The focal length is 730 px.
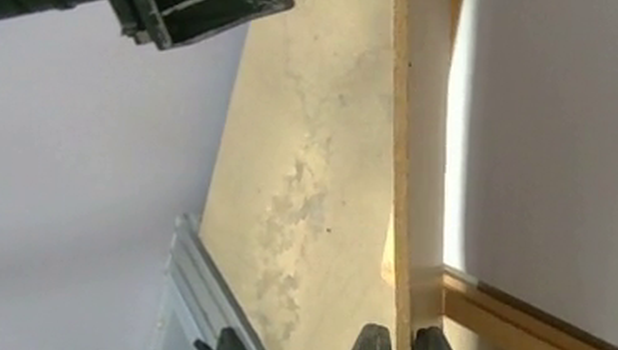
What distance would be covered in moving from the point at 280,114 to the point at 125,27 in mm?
233

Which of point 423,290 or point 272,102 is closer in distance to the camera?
point 423,290

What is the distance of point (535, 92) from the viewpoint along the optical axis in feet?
1.271

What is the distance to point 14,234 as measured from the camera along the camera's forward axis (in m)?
0.812

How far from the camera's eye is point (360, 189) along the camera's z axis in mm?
543

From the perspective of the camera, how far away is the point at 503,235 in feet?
1.299

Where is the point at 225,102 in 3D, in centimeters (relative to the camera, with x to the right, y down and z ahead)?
(-9.0, -7.8, 84.6)

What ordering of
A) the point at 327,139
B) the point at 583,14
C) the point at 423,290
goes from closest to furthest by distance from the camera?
1. the point at 423,290
2. the point at 583,14
3. the point at 327,139

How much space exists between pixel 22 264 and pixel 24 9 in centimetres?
43.8

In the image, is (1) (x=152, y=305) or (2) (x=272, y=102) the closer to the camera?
(2) (x=272, y=102)

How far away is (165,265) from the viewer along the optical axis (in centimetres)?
90.2

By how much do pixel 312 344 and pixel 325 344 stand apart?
2.2 cm

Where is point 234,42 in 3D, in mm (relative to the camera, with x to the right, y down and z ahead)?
(-77, -139, 818)

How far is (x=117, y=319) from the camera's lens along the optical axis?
0.908 metres

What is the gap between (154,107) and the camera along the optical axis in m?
0.812

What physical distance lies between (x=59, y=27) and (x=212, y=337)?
1.098 feet

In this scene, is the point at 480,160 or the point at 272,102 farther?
the point at 272,102

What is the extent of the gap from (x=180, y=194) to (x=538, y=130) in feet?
1.830

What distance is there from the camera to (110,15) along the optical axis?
2.494 ft

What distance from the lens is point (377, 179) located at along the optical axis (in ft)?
1.724

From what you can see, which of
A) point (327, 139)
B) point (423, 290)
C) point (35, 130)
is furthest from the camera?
point (35, 130)

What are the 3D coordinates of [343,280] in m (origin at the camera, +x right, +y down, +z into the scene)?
(0.027, 0.081, 0.553)

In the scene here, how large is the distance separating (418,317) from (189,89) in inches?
27.80
